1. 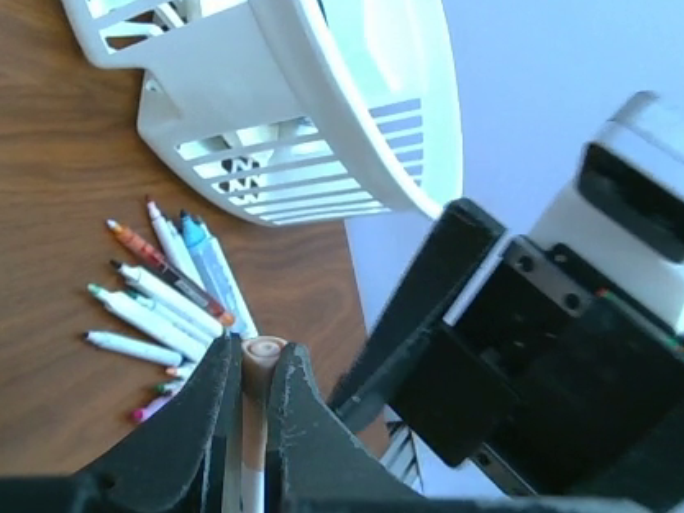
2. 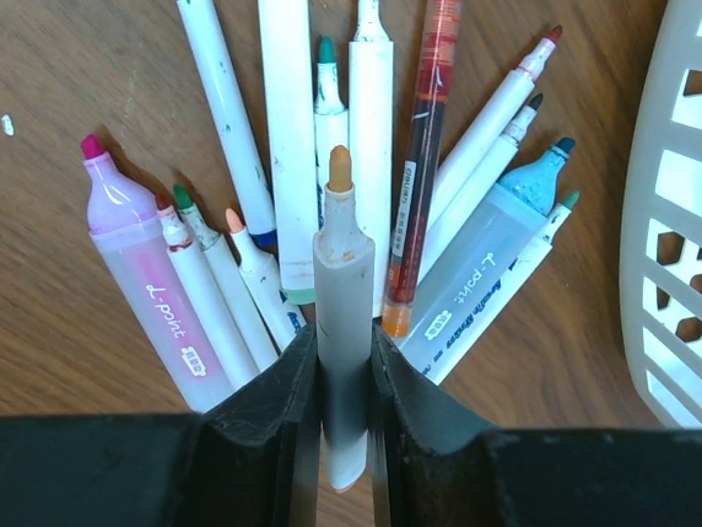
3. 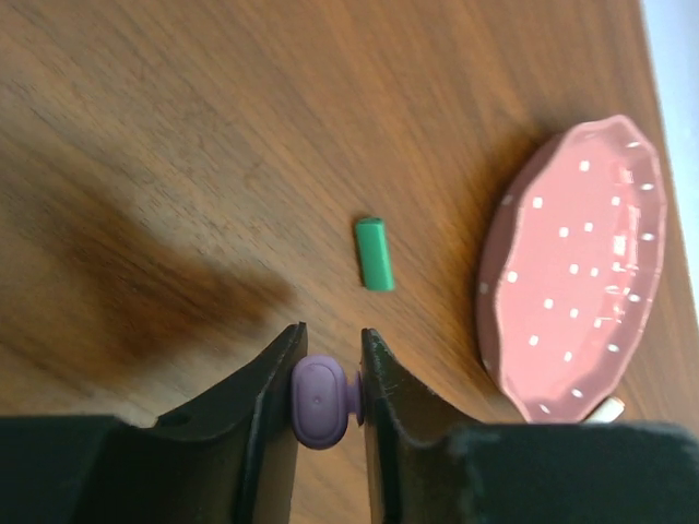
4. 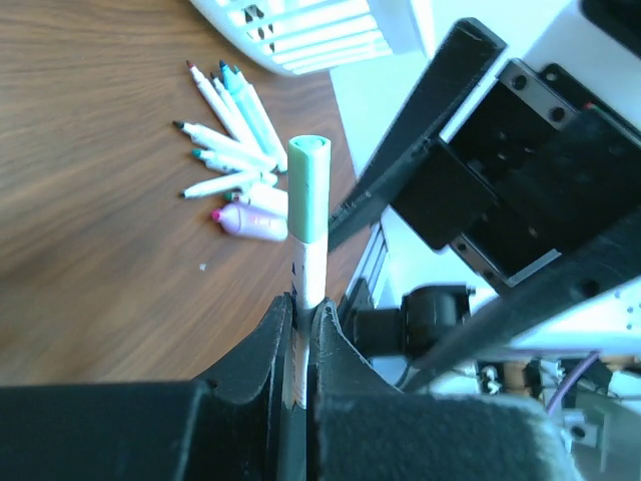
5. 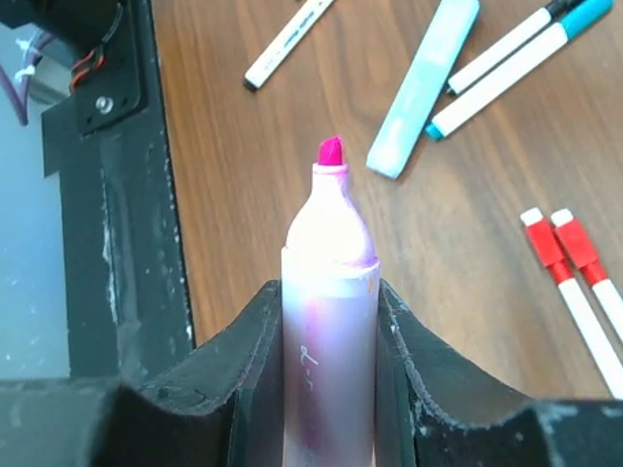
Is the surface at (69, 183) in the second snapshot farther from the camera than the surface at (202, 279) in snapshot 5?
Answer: No.
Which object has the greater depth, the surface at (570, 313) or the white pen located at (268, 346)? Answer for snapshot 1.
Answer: surface at (570, 313)
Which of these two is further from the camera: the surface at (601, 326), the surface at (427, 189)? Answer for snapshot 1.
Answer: surface at (427, 189)
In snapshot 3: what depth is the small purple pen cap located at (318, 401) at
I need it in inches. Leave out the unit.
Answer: 4.3
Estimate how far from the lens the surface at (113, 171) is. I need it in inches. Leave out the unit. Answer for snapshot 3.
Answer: 5.0
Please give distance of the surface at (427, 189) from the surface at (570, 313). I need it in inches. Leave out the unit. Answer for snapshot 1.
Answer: 13.8
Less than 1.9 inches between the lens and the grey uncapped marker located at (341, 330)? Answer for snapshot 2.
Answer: No.
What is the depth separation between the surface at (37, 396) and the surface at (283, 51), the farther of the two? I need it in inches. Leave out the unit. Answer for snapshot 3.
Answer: 1.0
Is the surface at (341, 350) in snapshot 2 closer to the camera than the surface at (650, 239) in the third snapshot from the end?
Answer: Yes.
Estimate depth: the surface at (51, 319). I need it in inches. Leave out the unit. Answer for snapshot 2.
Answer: 6.3
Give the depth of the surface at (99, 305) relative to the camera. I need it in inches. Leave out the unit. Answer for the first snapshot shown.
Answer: 14.2
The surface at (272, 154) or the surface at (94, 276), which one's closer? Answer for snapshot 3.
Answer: surface at (94, 276)
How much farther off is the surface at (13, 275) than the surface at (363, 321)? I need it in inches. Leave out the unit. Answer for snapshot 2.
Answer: 1.8
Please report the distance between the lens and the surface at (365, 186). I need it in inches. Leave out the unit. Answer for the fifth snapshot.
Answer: 13.2
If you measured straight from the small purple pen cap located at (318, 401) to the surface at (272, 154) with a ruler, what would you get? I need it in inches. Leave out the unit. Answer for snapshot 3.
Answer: 3.5
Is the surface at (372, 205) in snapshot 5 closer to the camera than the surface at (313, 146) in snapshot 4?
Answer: No.
